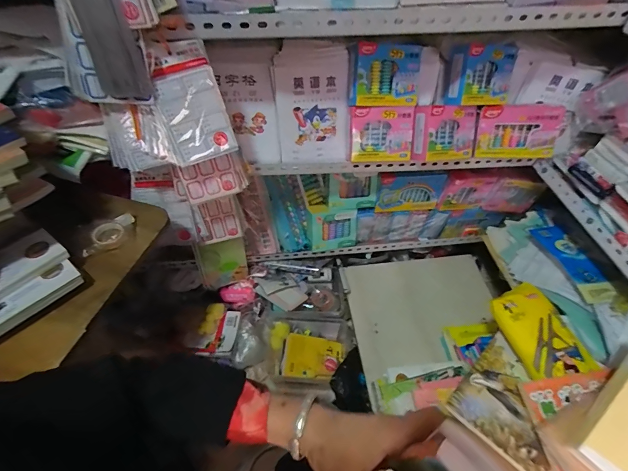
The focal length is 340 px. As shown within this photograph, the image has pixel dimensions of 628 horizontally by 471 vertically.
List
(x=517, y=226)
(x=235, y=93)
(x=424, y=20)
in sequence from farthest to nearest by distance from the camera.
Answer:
(x=517, y=226) > (x=235, y=93) > (x=424, y=20)

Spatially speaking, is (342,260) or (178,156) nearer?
(178,156)

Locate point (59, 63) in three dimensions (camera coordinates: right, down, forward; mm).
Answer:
(-382, -259, 507)

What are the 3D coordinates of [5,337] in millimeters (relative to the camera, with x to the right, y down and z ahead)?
(-378, 126, 413)

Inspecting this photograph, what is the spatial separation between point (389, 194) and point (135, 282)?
2.218ft

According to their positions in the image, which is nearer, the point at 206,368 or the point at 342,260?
the point at 206,368

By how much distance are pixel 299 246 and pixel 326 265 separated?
0.345 feet

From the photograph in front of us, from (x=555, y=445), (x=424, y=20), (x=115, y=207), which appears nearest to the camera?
(x=555, y=445)

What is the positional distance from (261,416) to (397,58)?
0.622 metres

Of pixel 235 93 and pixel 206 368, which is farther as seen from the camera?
pixel 235 93

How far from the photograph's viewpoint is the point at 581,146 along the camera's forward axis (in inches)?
29.02

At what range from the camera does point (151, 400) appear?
1.266 feet

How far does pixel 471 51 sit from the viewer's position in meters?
0.631

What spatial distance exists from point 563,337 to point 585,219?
9.47 inches

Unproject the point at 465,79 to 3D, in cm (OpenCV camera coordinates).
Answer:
(28.8, -29.7, 64.3)

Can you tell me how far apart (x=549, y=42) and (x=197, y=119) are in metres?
0.738

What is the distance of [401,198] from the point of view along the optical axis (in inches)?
34.41

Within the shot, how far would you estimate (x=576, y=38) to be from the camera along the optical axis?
692mm

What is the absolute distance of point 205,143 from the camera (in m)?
0.538

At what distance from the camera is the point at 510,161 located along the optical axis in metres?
0.758

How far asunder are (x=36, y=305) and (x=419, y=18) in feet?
2.171

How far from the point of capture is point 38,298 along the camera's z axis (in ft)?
1.406

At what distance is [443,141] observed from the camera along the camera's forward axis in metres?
0.707
